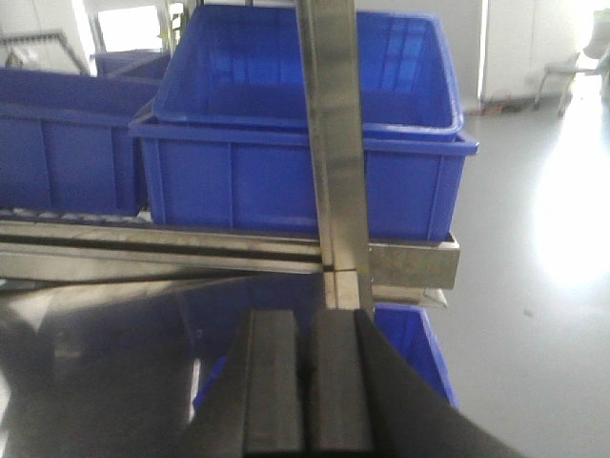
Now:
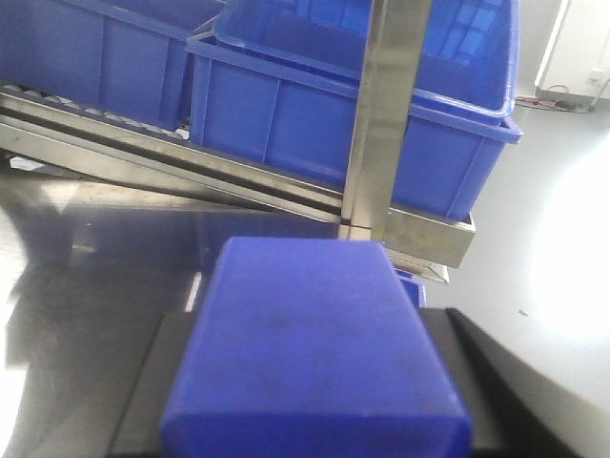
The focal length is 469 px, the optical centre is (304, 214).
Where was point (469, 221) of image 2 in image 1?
[451, 239]
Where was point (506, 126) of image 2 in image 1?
[461, 140]
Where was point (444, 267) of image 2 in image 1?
[439, 291]
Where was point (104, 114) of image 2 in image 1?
[60, 216]
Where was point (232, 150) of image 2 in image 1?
[198, 222]
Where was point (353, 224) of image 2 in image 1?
[336, 269]
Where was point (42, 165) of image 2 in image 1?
[4, 282]
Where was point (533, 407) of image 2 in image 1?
on the gripper
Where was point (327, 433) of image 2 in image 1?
out of view
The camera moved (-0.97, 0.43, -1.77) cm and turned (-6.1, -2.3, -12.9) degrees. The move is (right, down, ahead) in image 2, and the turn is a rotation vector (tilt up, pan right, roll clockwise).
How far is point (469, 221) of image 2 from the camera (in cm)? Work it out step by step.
Same point in image 1: (451, 239)
Lens distortion: small
Corrected for the turn = (451, 239) rotated by (6.1, 2.3, 12.9) degrees = (467, 224)
Disparity in y = 224 - 221 = 3 px, too small to triangulate
Depth by eye: about 66.8 cm
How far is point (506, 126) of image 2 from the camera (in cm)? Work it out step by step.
Same point in image 1: (461, 140)
Lens distortion: small
Corrected for the turn = (461, 140) rotated by (6.1, 2.3, 12.9) degrees = (504, 127)
Disparity in x = 504 - 506 = -2 px, too small to triangulate
Depth by eye: about 60.9 cm
